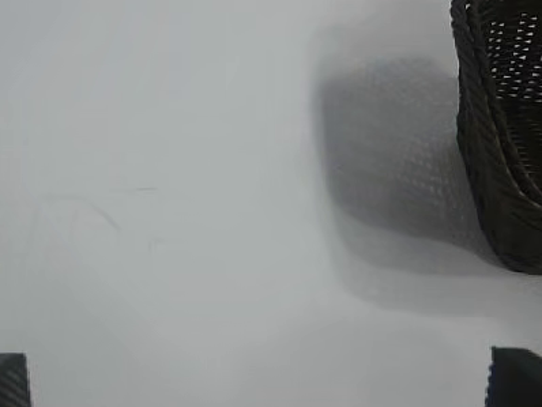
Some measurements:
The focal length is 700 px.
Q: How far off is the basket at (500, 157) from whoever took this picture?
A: Approximately 35.0 cm.
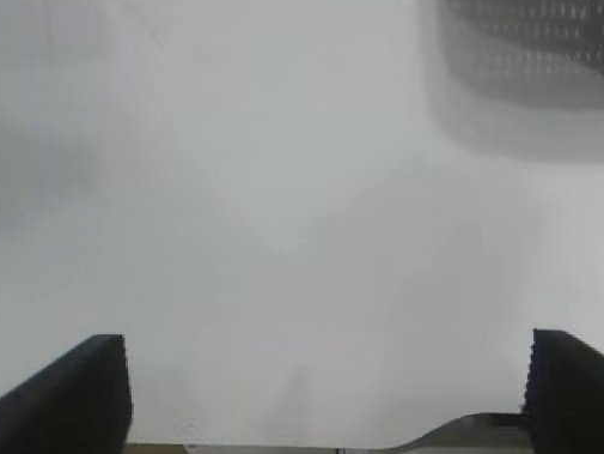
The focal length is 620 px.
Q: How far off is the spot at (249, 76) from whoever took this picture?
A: Approximately 26.7 cm.
